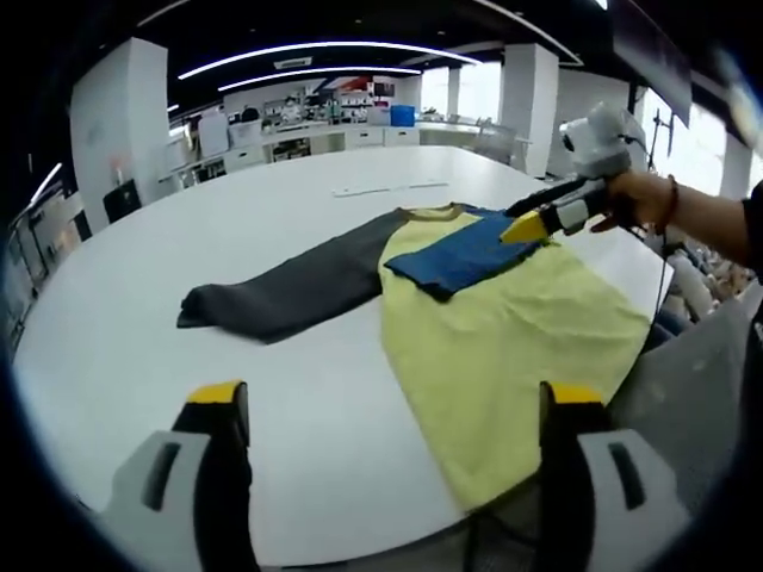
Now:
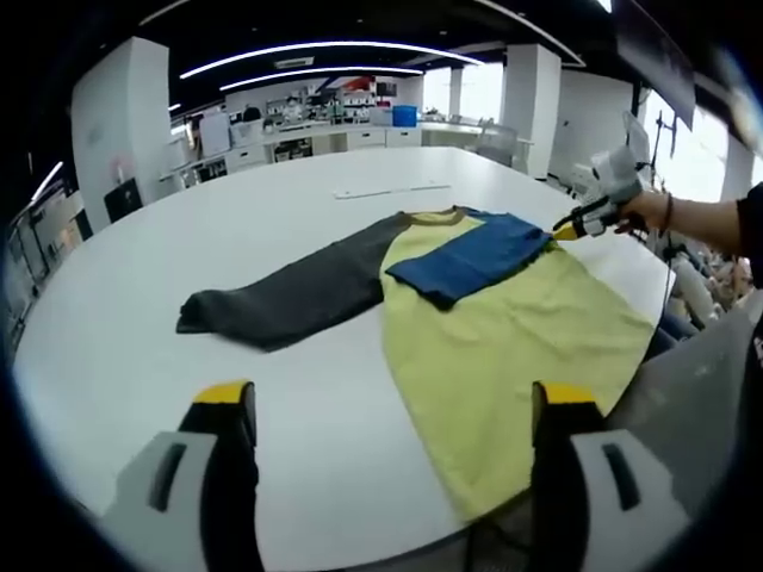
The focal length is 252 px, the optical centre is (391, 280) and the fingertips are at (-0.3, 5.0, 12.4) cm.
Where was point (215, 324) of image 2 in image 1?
[216, 318]
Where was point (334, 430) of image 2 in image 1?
[332, 422]
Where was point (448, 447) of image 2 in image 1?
[447, 437]
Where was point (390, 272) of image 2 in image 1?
[388, 265]
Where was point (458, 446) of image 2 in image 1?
[457, 435]
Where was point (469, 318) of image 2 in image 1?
[466, 310]
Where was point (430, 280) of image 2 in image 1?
[428, 273]
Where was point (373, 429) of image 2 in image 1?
[372, 420]
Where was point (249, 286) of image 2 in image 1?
[249, 281]
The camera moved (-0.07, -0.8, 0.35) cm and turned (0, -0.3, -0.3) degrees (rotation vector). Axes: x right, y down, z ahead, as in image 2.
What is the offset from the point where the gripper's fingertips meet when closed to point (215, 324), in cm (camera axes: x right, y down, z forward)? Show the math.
Match in image 1: (216, 318)
Lens distortion: too large to triangulate
Estimated depth ≈ 23.0 cm
Right of the camera ≈ -19.8 cm
Down from the camera ≈ 5.0 cm
From the fingertips = (right, down, depth) - fingertips = (-19.8, 5.0, 23.0) - (-0.3, 5.0, 12.4) = (-19.5, 0.0, 10.6) cm
Is that point where the fingertips would close? no
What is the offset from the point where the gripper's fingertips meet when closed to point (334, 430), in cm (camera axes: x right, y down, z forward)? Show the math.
Match in image 1: (332, 422)
Lens distortion: too large to triangulate
Estimated depth ≈ 16.6 cm
Right of the camera ≈ -4.4 cm
Down from the camera ≈ 11.6 cm
From the fingertips = (right, down, depth) - fingertips = (-4.4, 11.6, 16.6) - (-0.3, 5.0, 12.4) = (-4.1, 6.6, 4.2) cm
Is that point where the fingertips would close? no
